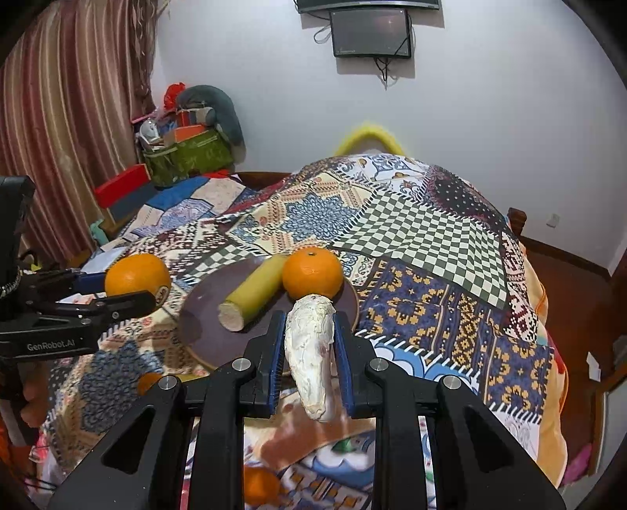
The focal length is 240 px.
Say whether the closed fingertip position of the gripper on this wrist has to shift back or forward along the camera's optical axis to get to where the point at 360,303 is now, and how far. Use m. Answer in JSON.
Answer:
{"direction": "forward", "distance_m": 0.117}

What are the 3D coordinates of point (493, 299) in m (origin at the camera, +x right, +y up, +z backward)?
(0.237, -0.049, -0.238)

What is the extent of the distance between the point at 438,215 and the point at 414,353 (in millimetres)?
293

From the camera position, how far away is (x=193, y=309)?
0.246 meters

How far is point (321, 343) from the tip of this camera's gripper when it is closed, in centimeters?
2.7

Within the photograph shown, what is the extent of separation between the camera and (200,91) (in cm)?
118.5

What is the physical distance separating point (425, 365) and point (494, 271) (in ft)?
0.666

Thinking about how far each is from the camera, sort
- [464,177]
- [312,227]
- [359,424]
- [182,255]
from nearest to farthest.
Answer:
[359,424] → [182,255] → [312,227] → [464,177]

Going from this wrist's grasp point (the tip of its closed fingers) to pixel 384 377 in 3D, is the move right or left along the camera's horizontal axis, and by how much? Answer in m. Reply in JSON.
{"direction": "right", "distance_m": 0.024}

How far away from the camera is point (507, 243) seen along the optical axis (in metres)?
0.337

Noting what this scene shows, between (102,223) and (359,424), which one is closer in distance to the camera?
(359,424)

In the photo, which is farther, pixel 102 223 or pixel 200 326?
pixel 102 223

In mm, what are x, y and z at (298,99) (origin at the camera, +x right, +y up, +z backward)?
(-48, 923, -1178)

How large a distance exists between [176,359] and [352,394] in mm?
213

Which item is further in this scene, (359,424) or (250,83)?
(250,83)

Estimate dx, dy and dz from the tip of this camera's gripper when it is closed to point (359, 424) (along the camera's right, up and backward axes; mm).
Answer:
(36, -81, -13)

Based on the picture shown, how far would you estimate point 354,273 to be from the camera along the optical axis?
292 millimetres

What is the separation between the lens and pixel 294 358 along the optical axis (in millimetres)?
95

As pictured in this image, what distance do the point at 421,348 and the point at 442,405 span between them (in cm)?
16.0

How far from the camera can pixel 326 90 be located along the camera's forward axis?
3.558 ft

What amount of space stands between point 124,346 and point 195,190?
0.850 m

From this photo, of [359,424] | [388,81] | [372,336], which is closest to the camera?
[359,424]

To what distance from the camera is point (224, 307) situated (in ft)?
0.738

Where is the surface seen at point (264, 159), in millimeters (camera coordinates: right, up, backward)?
(-289, 690, -1538)

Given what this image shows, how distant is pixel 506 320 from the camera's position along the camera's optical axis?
21.9 cm

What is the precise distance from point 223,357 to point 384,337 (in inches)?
5.85

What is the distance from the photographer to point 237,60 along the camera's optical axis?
1.101 m
